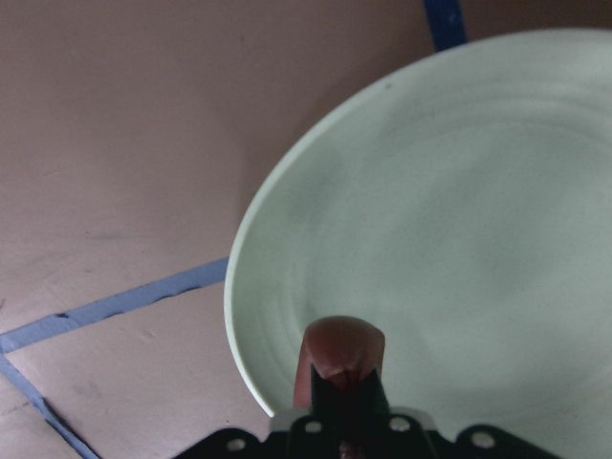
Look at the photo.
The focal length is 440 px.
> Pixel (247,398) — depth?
around 222 millimetres
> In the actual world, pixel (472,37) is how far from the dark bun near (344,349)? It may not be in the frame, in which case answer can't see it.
around 108 millimetres
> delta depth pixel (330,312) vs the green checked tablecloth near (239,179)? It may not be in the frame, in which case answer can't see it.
can't see it
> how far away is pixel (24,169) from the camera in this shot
around 167 millimetres
